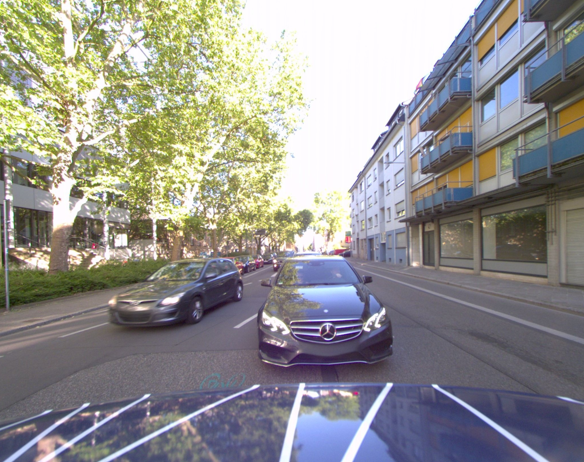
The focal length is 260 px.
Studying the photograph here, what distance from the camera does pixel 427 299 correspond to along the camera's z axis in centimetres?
840

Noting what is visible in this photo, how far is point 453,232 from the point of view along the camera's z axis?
53.7 ft

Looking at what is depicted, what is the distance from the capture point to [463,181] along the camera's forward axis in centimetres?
1400

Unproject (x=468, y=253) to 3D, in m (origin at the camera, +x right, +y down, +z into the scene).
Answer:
(11.54, 1.50, 16.20)

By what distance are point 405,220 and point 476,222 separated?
7048mm

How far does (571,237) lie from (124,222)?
123ft

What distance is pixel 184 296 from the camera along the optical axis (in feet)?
18.4

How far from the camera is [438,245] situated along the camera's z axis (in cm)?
1644

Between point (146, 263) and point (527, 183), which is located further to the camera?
point (146, 263)

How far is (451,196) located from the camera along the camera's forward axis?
1290 centimetres

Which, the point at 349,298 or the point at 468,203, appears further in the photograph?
the point at 468,203

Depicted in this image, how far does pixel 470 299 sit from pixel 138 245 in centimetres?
4512

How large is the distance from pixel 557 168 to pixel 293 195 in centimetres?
3143

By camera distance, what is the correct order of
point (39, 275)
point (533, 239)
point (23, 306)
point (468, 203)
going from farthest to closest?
1. point (533, 239)
2. point (468, 203)
3. point (39, 275)
4. point (23, 306)

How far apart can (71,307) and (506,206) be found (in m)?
17.2

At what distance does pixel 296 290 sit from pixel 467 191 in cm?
1200

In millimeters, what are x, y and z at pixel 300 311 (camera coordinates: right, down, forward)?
(121, 1078, 3347)

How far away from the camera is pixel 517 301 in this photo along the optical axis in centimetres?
743

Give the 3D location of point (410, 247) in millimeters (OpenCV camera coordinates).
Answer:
(9834, 1403, 20768)

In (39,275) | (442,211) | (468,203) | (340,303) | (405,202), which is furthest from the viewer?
(405,202)

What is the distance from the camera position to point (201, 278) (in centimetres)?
717

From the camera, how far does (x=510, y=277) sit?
34.4ft
